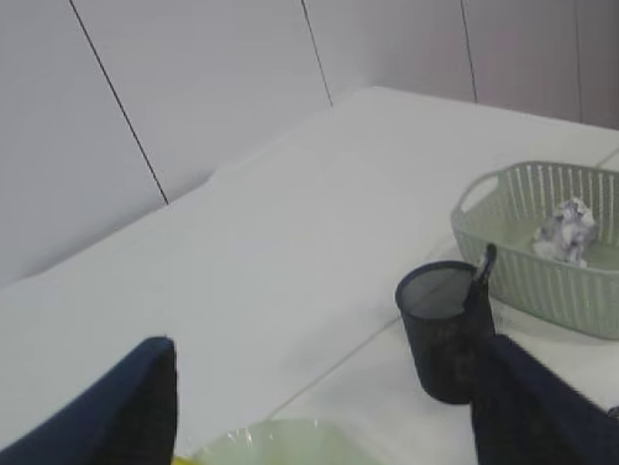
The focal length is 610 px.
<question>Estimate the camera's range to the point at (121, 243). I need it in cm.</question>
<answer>It's roughly 103.8 centimeters from the lens.</answer>
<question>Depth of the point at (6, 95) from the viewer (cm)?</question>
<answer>Roughly 92.9 centimeters.</answer>
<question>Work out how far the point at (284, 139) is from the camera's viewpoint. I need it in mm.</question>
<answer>1218 millimeters from the camera.</answer>
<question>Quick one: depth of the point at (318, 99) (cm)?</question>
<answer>That's 125.6 centimeters.</answer>
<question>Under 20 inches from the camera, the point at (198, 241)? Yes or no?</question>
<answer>No</answer>
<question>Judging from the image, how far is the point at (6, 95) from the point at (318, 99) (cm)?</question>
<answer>I get 58.2 centimeters.</answer>
